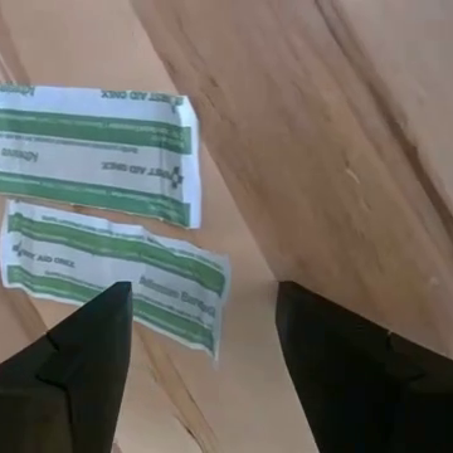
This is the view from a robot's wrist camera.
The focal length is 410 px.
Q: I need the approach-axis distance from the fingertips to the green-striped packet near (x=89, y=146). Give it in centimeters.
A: 2.3 cm in the pointing direction.
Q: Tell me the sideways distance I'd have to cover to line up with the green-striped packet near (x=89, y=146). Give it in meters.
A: About 0.034 m left.
